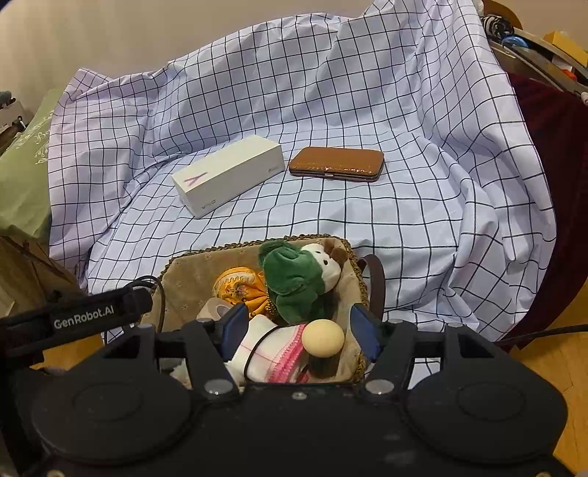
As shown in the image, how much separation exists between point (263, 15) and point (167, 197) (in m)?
0.48

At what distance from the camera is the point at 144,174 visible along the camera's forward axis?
558 mm

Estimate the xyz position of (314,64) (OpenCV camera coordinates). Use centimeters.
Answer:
(3.0, -39.8, 52.5)

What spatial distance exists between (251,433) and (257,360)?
0.21 metres

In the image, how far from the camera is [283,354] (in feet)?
0.78

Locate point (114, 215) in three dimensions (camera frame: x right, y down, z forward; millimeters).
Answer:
(-390, -51, 470)

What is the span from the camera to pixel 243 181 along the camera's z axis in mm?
443

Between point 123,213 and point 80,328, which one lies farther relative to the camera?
point 123,213

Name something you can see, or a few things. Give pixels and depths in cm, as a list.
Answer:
- orange pouch (238,284): 30.9 cm
- basket (183,272): 34.0 cm

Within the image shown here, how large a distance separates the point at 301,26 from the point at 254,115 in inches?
9.82

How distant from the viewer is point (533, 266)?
270mm

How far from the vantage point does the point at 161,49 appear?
1.680 feet

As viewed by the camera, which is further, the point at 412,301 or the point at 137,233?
the point at 137,233

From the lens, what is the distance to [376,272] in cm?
22.5

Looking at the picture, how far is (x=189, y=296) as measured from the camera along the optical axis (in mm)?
339

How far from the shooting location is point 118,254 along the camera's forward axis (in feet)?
1.33

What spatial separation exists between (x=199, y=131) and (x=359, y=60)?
1.356ft

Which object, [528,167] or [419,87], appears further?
[419,87]
